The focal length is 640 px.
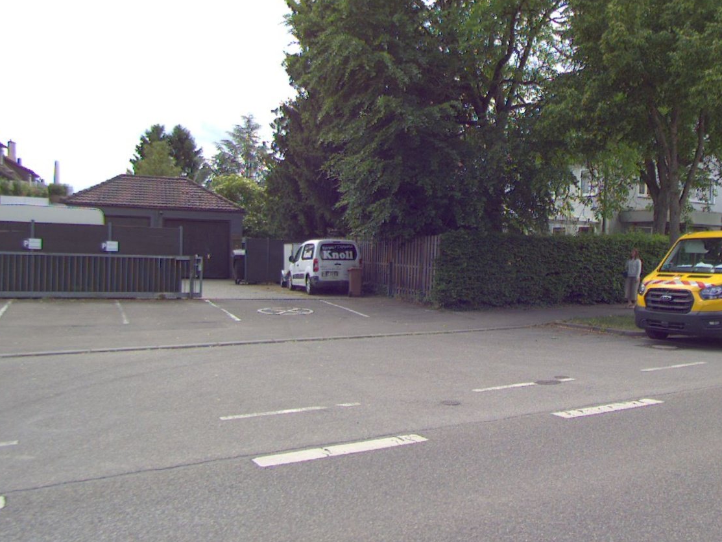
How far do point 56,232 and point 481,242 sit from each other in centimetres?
1117

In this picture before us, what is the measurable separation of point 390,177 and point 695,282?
27.2 ft

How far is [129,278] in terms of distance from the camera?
17762mm

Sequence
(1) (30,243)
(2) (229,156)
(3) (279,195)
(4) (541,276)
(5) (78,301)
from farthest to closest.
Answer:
1. (2) (229,156)
2. (3) (279,195)
3. (4) (541,276)
4. (1) (30,243)
5. (5) (78,301)

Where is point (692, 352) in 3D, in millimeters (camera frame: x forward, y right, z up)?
(10285, 5506, -1293)

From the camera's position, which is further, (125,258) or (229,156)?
(229,156)

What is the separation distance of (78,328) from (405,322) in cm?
639

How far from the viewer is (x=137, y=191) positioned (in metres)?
31.5

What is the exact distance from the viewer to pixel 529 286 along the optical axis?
60.0ft

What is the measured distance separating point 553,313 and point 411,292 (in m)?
4.69

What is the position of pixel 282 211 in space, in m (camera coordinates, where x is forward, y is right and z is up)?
(29.59, -3.56, 2.60)

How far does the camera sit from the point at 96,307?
14.7 metres

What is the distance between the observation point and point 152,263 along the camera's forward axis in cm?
1798

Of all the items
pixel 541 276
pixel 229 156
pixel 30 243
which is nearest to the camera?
pixel 30 243

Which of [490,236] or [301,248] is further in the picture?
[301,248]

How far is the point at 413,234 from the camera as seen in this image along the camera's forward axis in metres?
18.1

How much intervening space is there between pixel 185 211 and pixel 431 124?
18099 millimetres

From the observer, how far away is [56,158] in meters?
34.6

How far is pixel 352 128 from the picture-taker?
64.6 feet

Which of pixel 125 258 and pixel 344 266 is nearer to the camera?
pixel 125 258

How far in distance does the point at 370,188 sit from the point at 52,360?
12.6 metres

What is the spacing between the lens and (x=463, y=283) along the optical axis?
17135 mm

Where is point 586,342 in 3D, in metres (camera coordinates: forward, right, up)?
(11.30, 4.07, -1.24)
